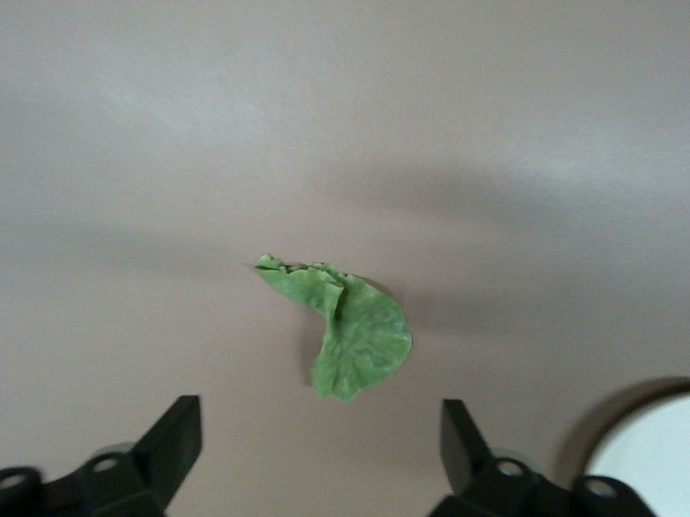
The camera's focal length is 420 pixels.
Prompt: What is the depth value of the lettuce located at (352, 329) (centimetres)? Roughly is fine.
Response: 35

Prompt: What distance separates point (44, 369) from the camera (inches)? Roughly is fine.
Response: 14

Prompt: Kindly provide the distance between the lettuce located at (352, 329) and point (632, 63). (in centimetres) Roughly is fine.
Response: 29

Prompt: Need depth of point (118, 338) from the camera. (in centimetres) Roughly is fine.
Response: 35

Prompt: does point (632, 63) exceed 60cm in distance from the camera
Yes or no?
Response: No

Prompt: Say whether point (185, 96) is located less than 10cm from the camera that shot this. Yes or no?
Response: No

